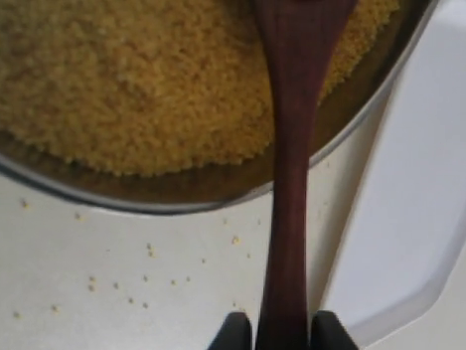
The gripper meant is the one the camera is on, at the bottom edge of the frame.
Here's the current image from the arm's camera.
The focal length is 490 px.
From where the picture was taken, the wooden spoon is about four inches away.
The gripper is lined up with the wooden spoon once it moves zero inches to the right and three inches up.
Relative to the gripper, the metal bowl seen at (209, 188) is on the left.
